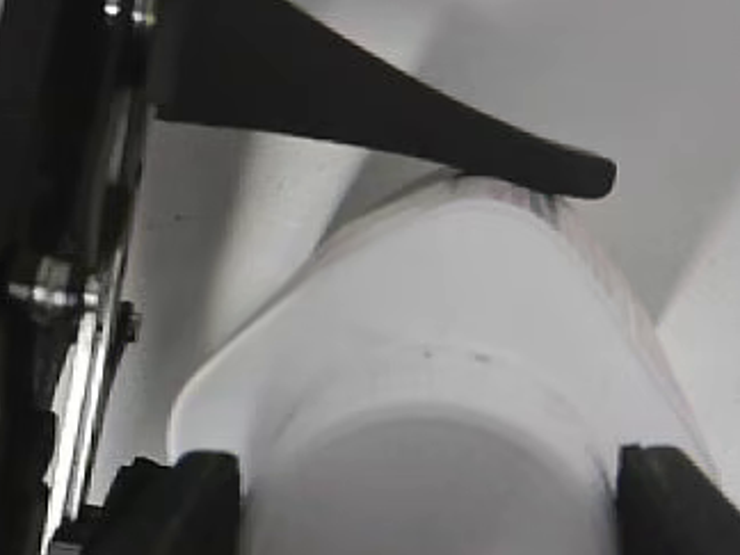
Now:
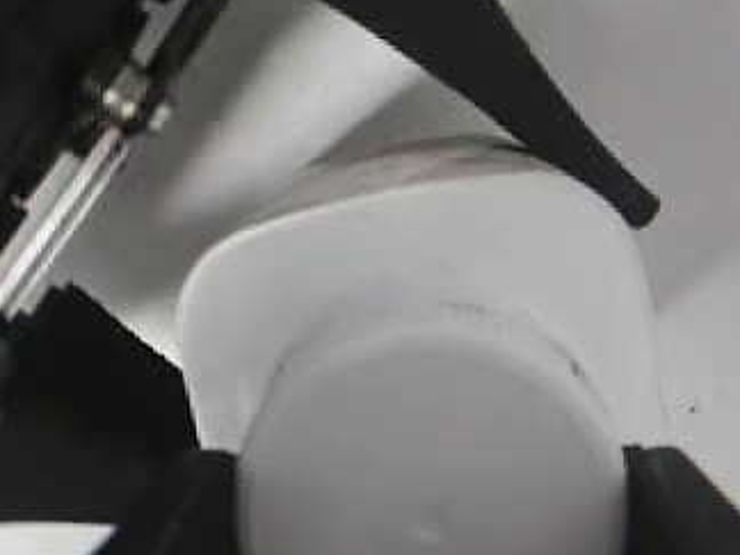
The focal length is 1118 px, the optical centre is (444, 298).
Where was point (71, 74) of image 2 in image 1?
[2, 287]
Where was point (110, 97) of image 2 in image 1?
[39, 294]
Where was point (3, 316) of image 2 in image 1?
[67, 518]
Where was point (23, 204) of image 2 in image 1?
[50, 406]
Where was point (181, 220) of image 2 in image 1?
hidden
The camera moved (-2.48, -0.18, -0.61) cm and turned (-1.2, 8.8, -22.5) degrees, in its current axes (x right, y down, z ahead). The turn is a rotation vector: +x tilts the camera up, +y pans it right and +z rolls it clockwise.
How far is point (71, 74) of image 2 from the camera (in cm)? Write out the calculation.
Match in image 1: (2, 287)
Lens distortion: small
With the camera's turn undone = (2, 287) rotated by (1.2, -8.8, 22.5) degrees = (-161, 46)
Shift in x = -161 - 71 = -232 px
Pixels from centre = -161 - 444 = -605 px
Depth = (focal length * move right - pixels from centre * move ahead) / shift = (1118 * (-2.48) - (-605) * (-0.61)) / (-232) = (-2772.64 - 369.05) / (-232) = -3141.69 / (-232) = 13.5 cm
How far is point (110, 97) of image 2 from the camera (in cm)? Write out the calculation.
Match in image 1: (39, 294)
Lens distortion: small
With the camera's turn undone = (39, 294) rotated by (1.2, -8.8, 22.5) degrees = (-124, 69)
Shift in x = -124 - 110 = -234 px
Pixels from centre = -124 - 444 = -568 px
Depth = (focal length * move right - pixels from centre * move ahead) / shift = (1118 * (-2.48) - (-568) * (-0.61)) / (-234) = (-2772.64 - 346.48) / (-234) = -3119.12 / (-234) = 13.3 cm
